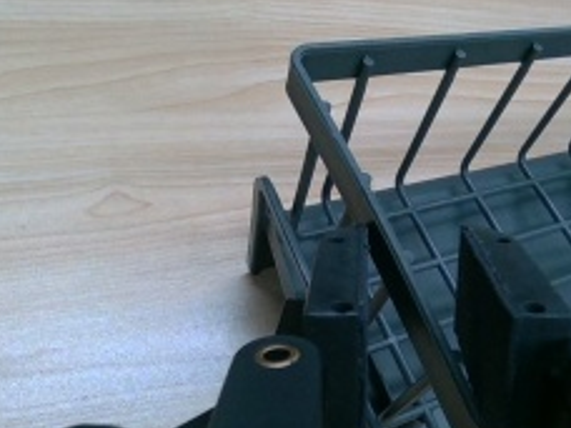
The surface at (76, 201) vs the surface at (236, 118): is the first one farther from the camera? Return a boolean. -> False
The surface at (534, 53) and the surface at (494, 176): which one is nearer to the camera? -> The surface at (534, 53).
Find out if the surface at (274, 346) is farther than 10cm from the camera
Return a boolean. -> False
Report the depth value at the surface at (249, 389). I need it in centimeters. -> Approximately 6.4cm.
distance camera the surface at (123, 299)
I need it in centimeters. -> Approximately 19.3cm.
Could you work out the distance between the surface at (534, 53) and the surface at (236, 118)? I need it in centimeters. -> Approximately 13.1cm.
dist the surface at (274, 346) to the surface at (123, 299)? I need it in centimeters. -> Approximately 13.4cm.
